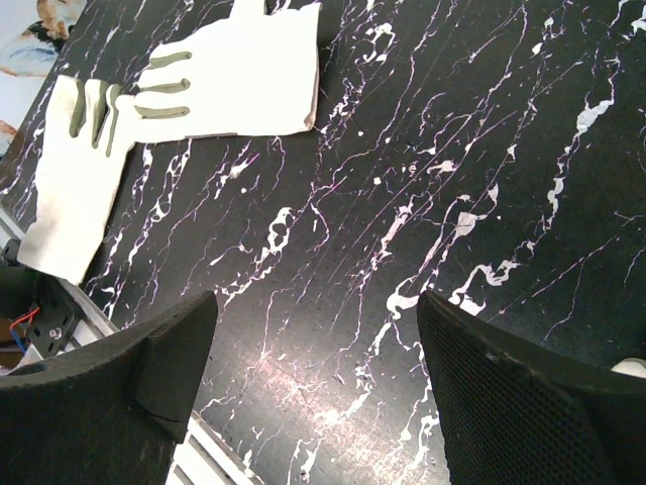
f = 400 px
farthest of pixel (203, 185) and pixel (591, 66) = pixel (203, 185)
pixel (32, 116) camera distance (millimetres) = 607
pixel (148, 236) depth from viewpoint (millimetres) = 433
pixel (114, 168) → pixel (32, 116) length (millimetres) = 262
depth of pixel (114, 168) (millimetres) = 474
depth to pixel (337, 201) (millimetres) = 340
distance from camera to pixel (282, 204) (millimetres) = 365
